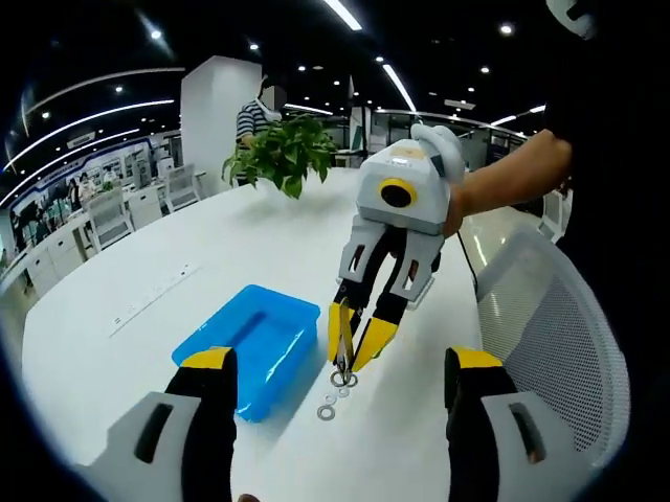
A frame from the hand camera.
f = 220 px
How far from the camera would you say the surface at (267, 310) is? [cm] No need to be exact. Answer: ~32 cm
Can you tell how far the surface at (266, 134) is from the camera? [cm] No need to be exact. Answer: ~66 cm
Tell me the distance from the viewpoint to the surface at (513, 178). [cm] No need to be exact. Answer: ~21 cm
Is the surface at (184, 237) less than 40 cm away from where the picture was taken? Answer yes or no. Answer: no
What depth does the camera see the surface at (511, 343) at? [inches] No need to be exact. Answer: ~9 in
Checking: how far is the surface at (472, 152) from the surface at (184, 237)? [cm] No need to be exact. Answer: ~623 cm
